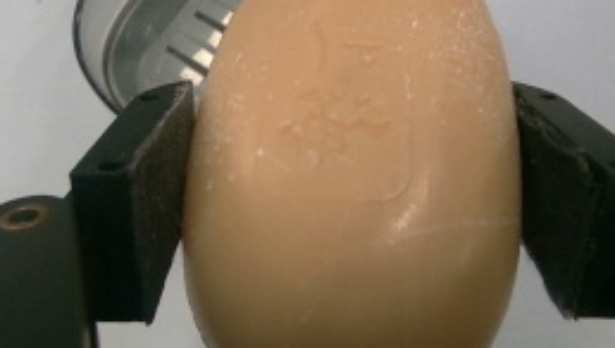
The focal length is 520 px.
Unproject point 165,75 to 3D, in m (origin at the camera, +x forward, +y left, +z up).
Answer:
(0.177, 0.049, 0.034)

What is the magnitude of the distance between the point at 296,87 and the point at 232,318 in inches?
1.49

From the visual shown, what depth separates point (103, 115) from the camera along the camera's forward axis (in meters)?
0.209

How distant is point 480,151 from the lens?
0.082 metres

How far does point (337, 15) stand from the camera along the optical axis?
8.8 cm

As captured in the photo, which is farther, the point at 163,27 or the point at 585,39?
the point at 585,39

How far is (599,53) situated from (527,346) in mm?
119

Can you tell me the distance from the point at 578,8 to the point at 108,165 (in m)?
0.206

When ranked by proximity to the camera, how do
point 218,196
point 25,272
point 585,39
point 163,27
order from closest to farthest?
point 25,272, point 218,196, point 163,27, point 585,39

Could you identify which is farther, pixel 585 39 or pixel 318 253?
pixel 585 39

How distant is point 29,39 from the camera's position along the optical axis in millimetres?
216

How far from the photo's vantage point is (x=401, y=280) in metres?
0.076

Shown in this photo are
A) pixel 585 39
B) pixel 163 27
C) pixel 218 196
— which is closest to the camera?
pixel 218 196

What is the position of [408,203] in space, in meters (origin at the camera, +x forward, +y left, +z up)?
(0.077, -0.015, -0.004)

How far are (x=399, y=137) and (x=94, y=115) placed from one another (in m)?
0.166

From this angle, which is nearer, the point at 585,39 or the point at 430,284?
the point at 430,284

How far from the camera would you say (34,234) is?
7.0 centimetres

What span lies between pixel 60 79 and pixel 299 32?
0.528 ft

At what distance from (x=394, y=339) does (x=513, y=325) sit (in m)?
0.135

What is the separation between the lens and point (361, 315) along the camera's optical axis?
0.250 ft

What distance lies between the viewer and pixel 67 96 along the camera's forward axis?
0.694 feet

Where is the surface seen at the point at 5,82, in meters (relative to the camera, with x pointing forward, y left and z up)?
(0.213, 0.126, 0.039)

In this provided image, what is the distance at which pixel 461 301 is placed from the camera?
0.079m
